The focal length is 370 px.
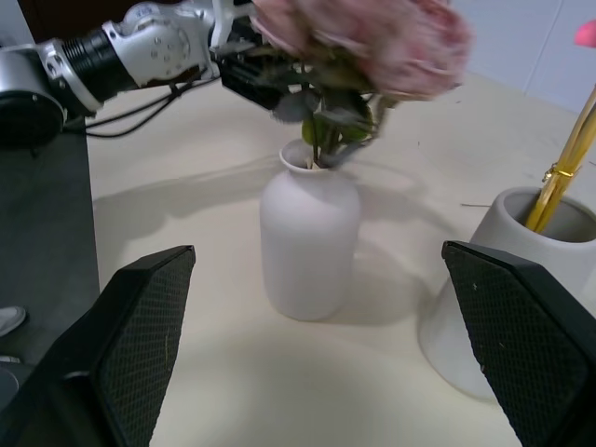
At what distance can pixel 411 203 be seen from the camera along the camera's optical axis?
427 mm

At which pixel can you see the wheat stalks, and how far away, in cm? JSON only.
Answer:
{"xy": [560, 171], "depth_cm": 20.2}

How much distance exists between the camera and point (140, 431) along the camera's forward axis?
0.215 feet

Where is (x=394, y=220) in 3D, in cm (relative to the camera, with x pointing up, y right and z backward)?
(0.2, 11.1, -40.1)

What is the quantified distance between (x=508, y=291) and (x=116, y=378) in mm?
74

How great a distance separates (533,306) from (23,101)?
349 mm

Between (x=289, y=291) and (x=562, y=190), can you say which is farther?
(x=289, y=291)

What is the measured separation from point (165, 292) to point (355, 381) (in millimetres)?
218

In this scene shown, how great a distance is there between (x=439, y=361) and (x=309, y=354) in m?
0.09

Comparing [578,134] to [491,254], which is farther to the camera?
[578,134]

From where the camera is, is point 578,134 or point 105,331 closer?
point 105,331

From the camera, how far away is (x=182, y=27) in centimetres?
31.7

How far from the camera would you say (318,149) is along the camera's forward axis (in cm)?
23.6

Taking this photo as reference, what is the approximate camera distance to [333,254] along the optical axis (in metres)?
0.26

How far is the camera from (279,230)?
0.835ft

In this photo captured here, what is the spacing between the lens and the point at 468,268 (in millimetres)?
91

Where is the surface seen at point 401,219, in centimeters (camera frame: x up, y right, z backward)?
(0.3, 12.0, -40.3)

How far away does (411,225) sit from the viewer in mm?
394
